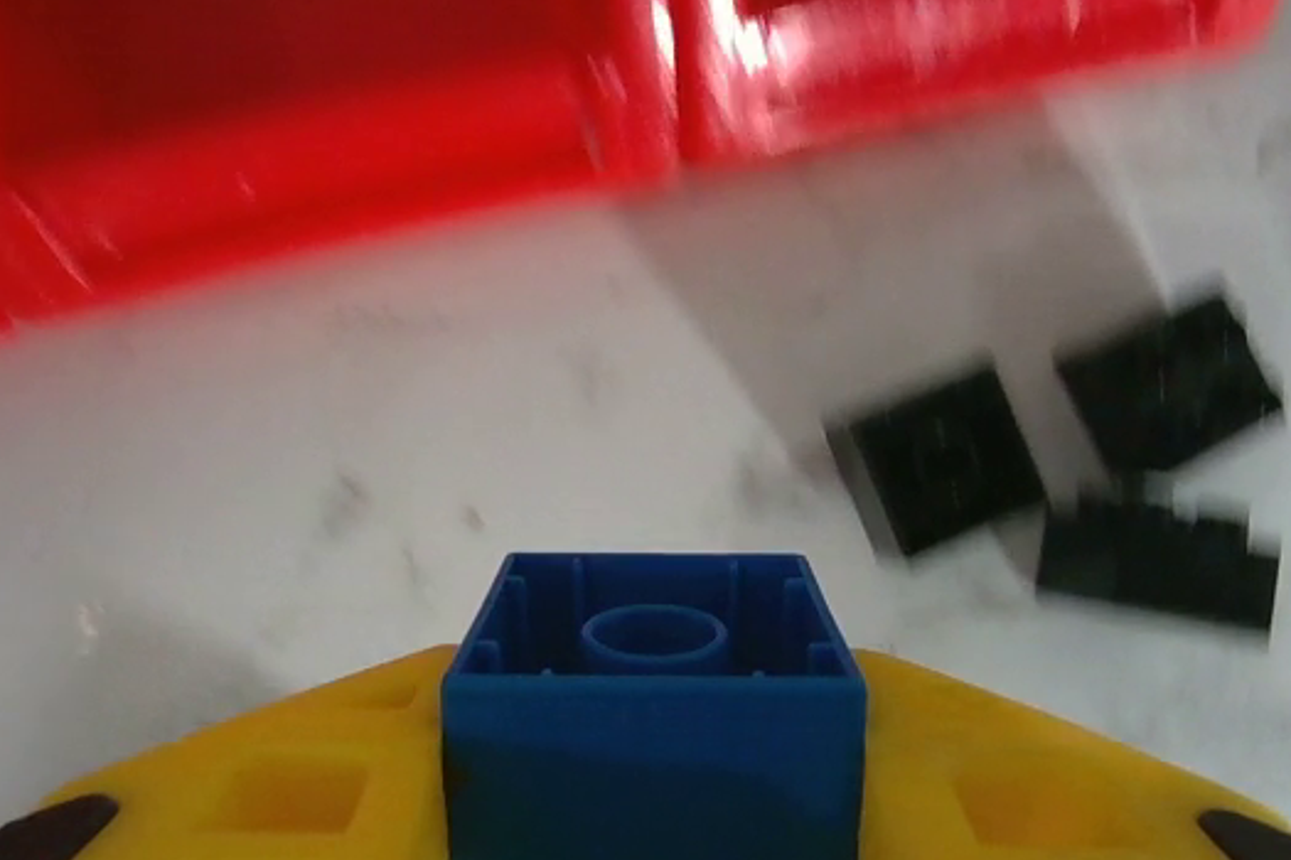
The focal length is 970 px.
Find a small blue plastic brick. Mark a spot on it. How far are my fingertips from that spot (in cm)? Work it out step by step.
Where the fingertips would meet: pixel (655, 703), depth ≈ 9.5 cm
Small blue plastic brick: pixel (657, 713), depth ≈ 7.5 cm
Ahead = object depth - fingertip depth = 7.5 - 9.5 = -2.0 cm
Right of the fingertips ≈ 0.0 cm
Down from the fingertips ≈ -0.5 cm
Distance = sqrt(ahead^2 + right^2 + down^2) = sqrt((-2.0)^2 + 0.0^2 + (-0.5)^2) = 2.1 cm
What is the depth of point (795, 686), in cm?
7.5
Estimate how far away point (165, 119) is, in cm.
19.5
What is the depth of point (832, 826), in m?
0.076
